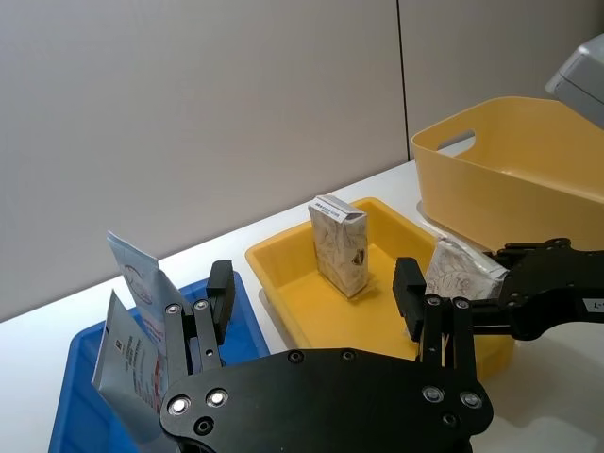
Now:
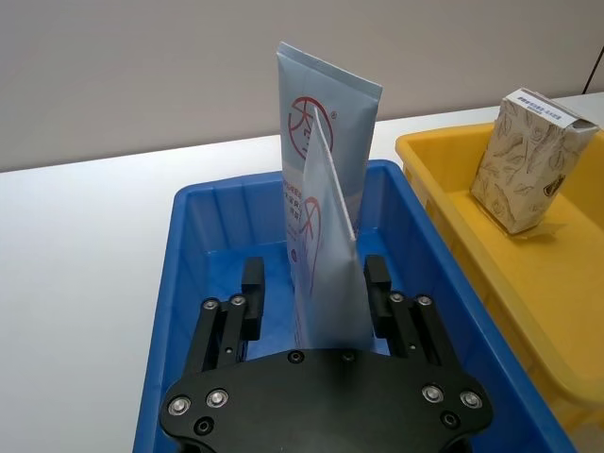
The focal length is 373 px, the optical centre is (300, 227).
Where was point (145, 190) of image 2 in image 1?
[58, 335]
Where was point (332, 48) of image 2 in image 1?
[196, 181]
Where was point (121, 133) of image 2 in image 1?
[32, 291]
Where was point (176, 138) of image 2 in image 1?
[83, 281]
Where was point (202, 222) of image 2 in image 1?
[99, 356]
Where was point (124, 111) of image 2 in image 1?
[30, 273]
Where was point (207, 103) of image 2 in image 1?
[102, 247]
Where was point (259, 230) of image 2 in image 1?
hidden
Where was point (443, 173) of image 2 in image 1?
[292, 262]
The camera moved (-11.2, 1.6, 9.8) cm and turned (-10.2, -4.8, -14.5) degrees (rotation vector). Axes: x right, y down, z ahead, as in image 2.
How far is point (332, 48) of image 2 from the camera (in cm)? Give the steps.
In image 1: (196, 181)
Lens distortion: small
Without the rotation = (196, 181) rotated by (10.2, 4.8, 14.5) degrees = (249, 92)
Parallax in x = 249 - 332 = -83 px
Pixels from centre = 249 - 300 = -51 px
Depth = (focal length * move right - pixels from centre * move ahead) / parallax = (373 * (-11.2) - (-51) * 9.8) / (-83) = (-4177.6 - (-499.8)) / (-83) = -3677.8 / (-83) = 44.3 cm
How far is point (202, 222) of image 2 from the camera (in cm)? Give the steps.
In image 1: (99, 356)
Lens distortion: small
Without the rotation = (99, 356) rotated by (10.2, 4.8, 14.5) degrees = (127, 236)
Parallax in x = 127 - 202 = -75 px
Pixels from centre = 127 - 300 = -173 px
Depth = (focal length * move right - pixels from centre * move ahead) / parallax = (373 * (-11.2) - (-173) * 9.8) / (-75) = (-4177.6 - (-1695.4)) / (-75) = -2482.2 / (-75) = 33.1 cm
